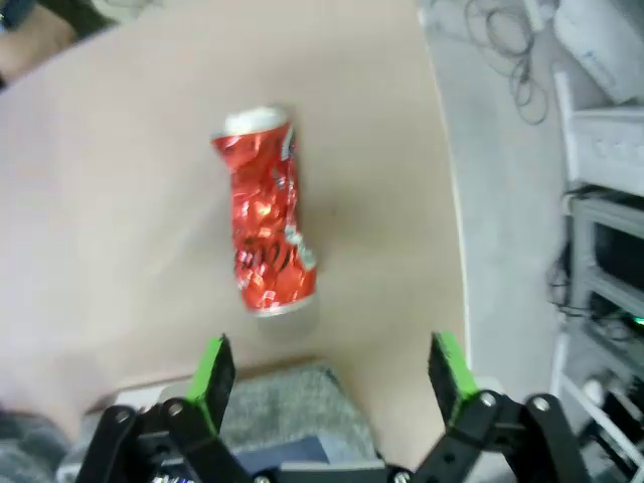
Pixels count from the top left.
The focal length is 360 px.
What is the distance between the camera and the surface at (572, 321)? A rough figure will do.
1269 mm
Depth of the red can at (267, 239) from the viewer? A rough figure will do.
230 mm
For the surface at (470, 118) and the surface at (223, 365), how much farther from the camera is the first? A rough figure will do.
963 mm
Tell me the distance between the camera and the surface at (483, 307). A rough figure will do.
1285 mm
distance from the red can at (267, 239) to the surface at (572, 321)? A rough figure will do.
1540 mm
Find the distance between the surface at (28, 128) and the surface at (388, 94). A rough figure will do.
295 mm
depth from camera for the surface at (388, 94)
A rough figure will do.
244 mm
